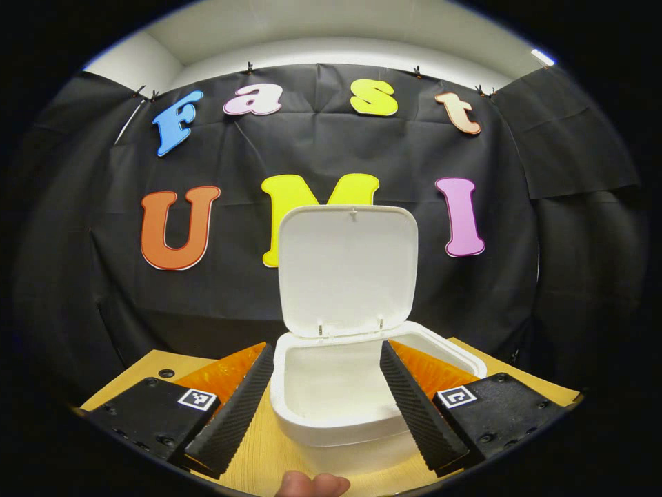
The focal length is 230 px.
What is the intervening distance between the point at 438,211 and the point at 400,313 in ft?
1.61

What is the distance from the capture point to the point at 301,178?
61.4 centimetres

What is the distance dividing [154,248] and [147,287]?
0.481 ft

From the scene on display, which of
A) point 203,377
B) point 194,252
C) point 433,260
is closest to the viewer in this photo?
point 203,377

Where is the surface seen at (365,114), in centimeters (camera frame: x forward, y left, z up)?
(63.4, -12.1, 53.1)

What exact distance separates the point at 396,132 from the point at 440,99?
0.34 meters

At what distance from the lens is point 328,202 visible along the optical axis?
2.051 ft

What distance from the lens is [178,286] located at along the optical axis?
548mm

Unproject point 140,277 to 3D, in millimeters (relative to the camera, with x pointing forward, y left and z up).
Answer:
(514, 624, -104)

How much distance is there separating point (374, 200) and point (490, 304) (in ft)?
2.02

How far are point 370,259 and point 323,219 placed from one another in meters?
0.09

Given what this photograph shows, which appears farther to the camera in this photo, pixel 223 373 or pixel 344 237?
pixel 344 237

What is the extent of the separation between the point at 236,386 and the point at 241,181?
633mm

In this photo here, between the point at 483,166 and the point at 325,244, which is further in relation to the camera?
the point at 483,166

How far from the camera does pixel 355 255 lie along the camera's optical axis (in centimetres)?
27.8

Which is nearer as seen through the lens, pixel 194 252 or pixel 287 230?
pixel 287 230

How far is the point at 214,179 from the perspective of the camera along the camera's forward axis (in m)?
0.58

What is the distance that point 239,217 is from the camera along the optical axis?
58.9 cm

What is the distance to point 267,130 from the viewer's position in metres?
0.60

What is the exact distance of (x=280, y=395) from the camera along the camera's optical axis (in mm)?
156

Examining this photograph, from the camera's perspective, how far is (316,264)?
0.27 meters

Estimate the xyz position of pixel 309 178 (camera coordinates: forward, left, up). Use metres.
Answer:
(0.622, 0.064, 0.236)

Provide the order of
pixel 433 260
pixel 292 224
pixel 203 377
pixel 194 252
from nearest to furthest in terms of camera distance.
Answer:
pixel 203 377 → pixel 292 224 → pixel 194 252 → pixel 433 260
